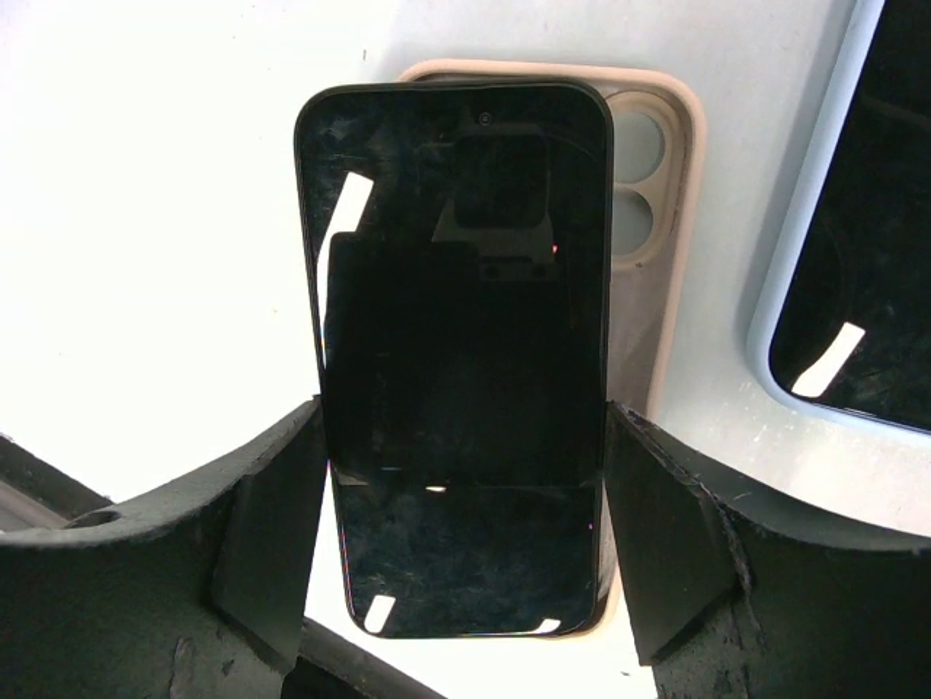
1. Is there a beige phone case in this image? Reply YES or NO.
YES.
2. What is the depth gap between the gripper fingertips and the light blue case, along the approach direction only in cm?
About 2.3 cm, forward only.
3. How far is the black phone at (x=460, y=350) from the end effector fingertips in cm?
Estimated at 2.0 cm.
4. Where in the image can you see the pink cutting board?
I'd need a view that shows the pink cutting board, and this one doesn't.
